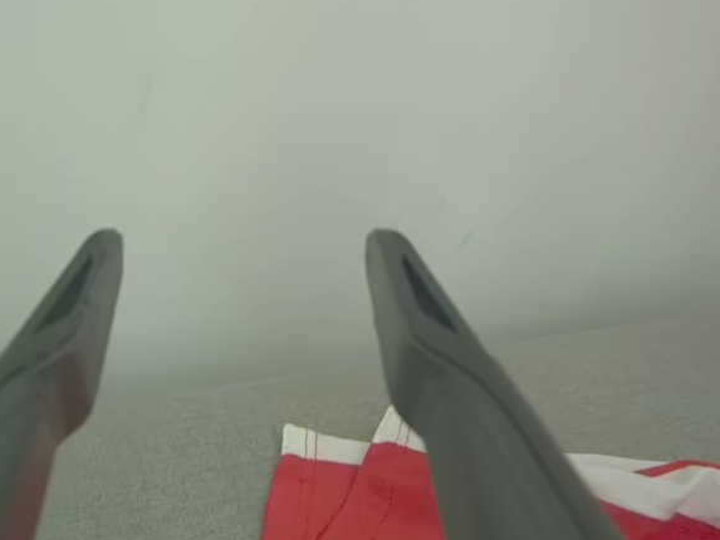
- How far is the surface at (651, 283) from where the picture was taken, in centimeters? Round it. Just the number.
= 66
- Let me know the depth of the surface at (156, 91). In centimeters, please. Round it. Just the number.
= 35
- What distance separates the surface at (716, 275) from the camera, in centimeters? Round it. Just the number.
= 70
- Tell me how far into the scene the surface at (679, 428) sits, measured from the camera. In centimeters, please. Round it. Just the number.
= 37
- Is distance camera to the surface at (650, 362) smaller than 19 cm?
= No
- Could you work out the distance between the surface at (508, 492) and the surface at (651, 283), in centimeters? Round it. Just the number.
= 65
